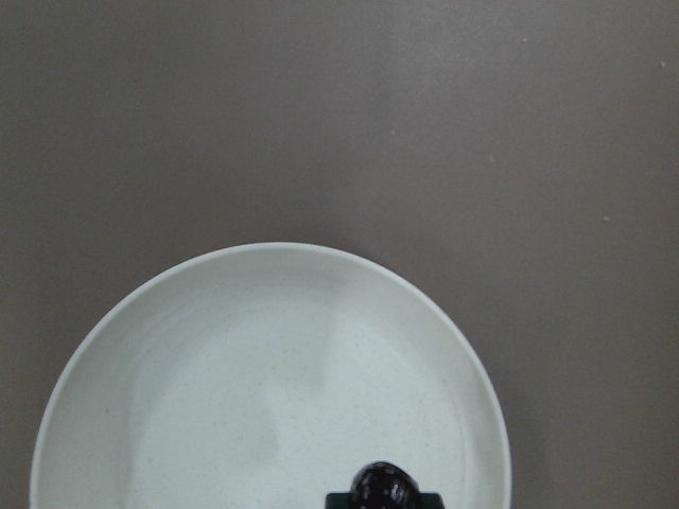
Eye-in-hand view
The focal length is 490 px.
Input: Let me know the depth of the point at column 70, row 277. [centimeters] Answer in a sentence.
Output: From the viewpoint of this photo, the point at column 70, row 277 is 23.4 cm away.
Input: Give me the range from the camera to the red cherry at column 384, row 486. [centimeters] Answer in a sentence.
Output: The red cherry at column 384, row 486 is at a depth of 13.8 cm.
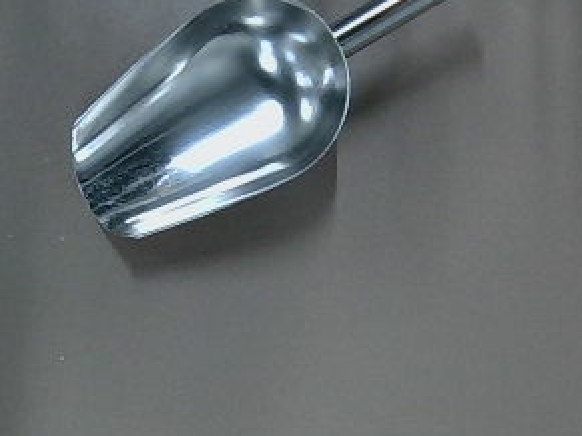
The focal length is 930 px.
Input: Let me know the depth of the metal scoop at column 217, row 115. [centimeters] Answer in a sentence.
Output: From the viewpoint of this photo, the metal scoop at column 217, row 115 is 47.3 cm away.
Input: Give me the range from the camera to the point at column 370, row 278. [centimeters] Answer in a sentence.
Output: The point at column 370, row 278 is at a depth of 49.4 cm.
